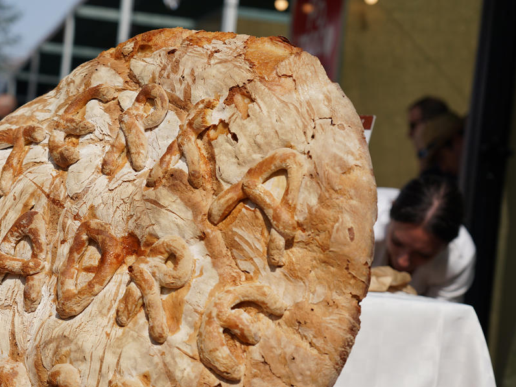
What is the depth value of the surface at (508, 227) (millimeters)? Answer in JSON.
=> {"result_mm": 4949}
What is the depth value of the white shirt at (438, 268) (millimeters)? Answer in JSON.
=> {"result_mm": 3609}
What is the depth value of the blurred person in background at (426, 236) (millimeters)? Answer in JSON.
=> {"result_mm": 3387}
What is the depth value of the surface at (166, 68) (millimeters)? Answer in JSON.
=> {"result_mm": 2178}
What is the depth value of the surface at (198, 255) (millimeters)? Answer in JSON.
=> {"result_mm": 2045}
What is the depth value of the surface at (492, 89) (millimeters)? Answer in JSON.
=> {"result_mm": 4912}
